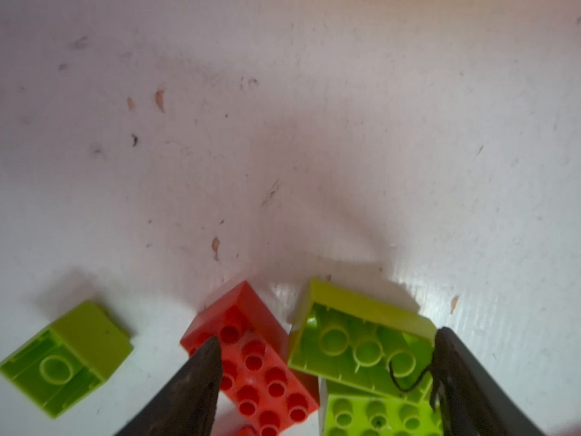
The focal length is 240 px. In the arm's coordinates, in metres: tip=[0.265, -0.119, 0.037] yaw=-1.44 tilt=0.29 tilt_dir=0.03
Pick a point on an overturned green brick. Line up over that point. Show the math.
Overturned green brick: at (363, 340)
Where the gripper would land: (303, 332)
Error right in the image ≈ 0.026 m
Error up in the image ≈ -0.002 m
Image right, in the arm's axes = (cos(yaw), sin(yaw)) = (cos(-1.44), sin(-1.44)) = (0.130, -0.991)
Image up, in the arm's axes = (-sin(yaw), cos(yaw)) = (0.991, 0.130)
Move = error right · image right + error up · image up = 0.026 · (0.130, -0.991) + (-0.002) · (0.991, 0.130) = (0.001, -0.026) m
New position = tip + move = (0.265, -0.119) + (0.001, -0.026) = (0.266, -0.145) m
Distance to move = √(0.001² + (-0.026)²) = 0.026 m
Lined up before moving (within 0.02 m)? 0.026 ≥ 0.02, so no
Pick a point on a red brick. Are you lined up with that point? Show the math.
Red brick: at (257, 359)
Where the gripper would land: (303, 332)
Error right in the image ≈ -0.021 m
Error up in the image ≈ -0.013 m
Image right, in the arm's axes = (cos(yaw), sin(yaw)) = (cos(-1.44), sin(-1.44)) = (0.130, -0.991)
Image up, in the arm's axes = (-sin(yaw), cos(yaw)) = (0.991, 0.130)
Move = error right · image right + error up · image up = -0.021 · (0.130, -0.991) + (-0.013) · (0.991, 0.130) = (-0.016, 0.019) m
New position = tip + move = (0.265, -0.119) + (-0.016, 0.019) = (0.249, -0.100) m
Distance to move = √((-0.016)² + 0.019²) = 0.025 m
Lined up (within 0.02 m)? 0.025 ≥ 0.02, so no
